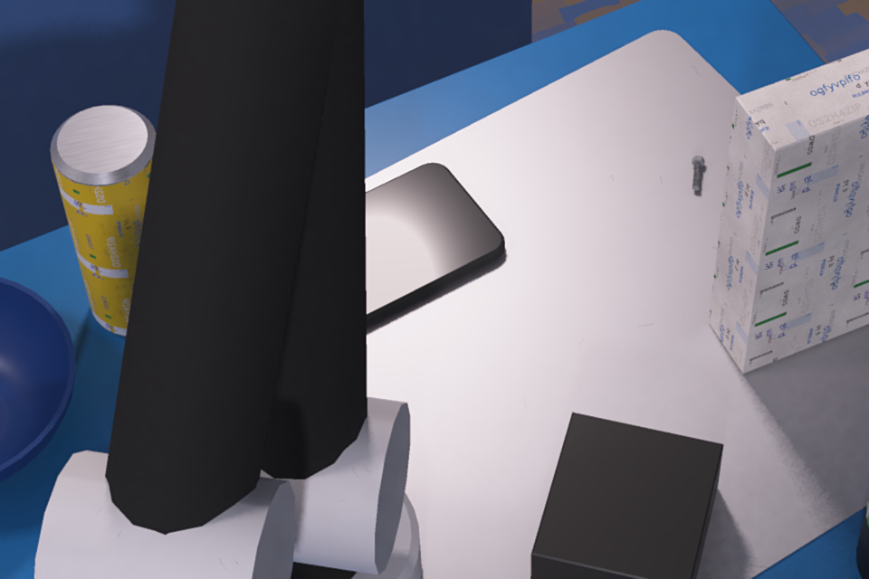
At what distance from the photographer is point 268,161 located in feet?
2.568

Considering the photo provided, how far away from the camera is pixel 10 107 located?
1.503 metres

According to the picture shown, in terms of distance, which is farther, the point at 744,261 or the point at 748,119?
the point at 744,261

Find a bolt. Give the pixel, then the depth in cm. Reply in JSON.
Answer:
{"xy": [698, 166], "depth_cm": 119.4}

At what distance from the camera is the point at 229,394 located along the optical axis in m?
0.811

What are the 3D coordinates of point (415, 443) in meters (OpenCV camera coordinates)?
(-0.010, 0.080, 1.090)

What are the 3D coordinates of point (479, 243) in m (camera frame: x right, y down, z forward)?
(0.025, -0.025, 1.160)

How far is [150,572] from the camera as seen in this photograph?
821 mm

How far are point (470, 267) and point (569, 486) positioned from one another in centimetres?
17.4

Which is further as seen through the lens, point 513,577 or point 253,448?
point 513,577

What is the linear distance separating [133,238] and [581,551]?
0.909 feet

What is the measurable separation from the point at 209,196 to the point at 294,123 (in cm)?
4.2

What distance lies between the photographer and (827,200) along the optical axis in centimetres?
102.0

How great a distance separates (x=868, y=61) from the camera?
1.002 meters

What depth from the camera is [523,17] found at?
5.562 feet

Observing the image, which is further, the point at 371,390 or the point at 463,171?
the point at 463,171

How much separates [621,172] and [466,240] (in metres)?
0.104

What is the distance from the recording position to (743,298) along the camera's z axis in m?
1.071
